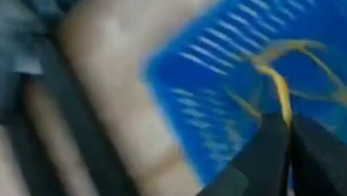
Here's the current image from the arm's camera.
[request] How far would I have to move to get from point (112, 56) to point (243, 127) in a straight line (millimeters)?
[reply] I'd say 126 millimetres.
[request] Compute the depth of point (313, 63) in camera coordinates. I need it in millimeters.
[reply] Roughly 219 millimetres.
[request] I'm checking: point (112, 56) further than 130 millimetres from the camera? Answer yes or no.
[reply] yes
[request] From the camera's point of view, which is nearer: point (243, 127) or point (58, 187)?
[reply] It's point (243, 127).
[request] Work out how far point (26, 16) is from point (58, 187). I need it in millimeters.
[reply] About 131 millimetres apart.
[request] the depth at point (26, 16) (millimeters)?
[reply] Depth: 320 millimetres.
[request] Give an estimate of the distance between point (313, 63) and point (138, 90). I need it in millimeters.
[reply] Estimated: 130 millimetres.
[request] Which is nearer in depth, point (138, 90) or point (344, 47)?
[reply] Should be point (344, 47).
